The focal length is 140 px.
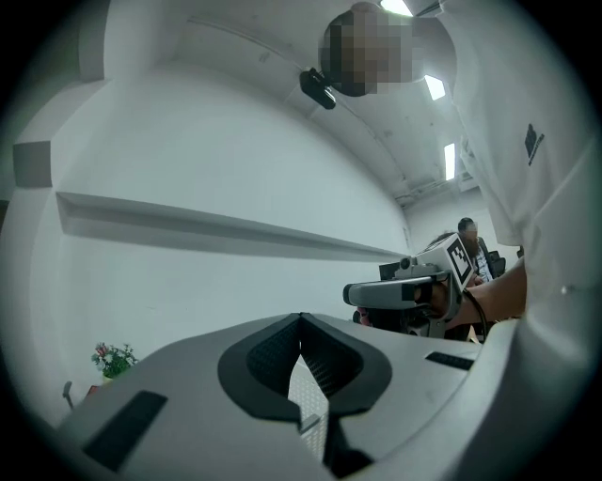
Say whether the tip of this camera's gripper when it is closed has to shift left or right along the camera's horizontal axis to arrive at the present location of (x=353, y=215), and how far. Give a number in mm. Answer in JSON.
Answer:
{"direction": "right", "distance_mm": 532}

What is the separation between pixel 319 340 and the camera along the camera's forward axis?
0.264 feet

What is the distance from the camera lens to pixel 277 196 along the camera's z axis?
2.960 feet

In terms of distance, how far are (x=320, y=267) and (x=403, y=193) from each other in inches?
141.50

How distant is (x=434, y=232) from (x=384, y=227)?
8.001 ft

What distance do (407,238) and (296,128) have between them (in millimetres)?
3487

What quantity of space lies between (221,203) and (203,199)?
0.092 meters

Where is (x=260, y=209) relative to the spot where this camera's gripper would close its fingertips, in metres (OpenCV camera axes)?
(-0.259, -0.236, 0.682)

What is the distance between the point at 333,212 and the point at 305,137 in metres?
0.932

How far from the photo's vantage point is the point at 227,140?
2.534 feet

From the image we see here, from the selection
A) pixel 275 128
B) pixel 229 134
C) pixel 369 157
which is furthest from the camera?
pixel 369 157

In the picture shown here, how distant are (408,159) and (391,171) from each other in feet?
1.457

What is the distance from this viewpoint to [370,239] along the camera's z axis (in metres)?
1.599

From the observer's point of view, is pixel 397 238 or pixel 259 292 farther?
pixel 397 238

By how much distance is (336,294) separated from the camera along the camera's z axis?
117.9 cm

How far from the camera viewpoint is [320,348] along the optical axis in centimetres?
7.9

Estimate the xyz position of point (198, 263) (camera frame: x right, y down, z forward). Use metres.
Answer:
(-0.559, 0.118, 0.655)

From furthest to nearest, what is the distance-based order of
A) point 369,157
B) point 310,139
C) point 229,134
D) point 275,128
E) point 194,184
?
point 369,157 > point 310,139 > point 275,128 > point 229,134 > point 194,184

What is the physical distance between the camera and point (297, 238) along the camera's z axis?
1062 mm

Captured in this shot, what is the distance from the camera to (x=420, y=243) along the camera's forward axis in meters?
3.286

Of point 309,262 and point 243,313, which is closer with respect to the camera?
point 243,313

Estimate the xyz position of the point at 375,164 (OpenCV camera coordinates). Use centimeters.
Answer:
(143.5, -152.8, 244.6)

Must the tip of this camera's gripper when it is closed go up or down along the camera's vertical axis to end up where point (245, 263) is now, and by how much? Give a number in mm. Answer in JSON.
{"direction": "down", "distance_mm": 78}

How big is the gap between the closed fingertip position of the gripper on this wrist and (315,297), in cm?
100.4

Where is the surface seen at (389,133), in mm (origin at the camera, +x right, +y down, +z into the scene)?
(1475, -1846, 1857)

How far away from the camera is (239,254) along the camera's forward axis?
31.19 inches

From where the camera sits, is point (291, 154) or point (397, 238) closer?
point (291, 154)
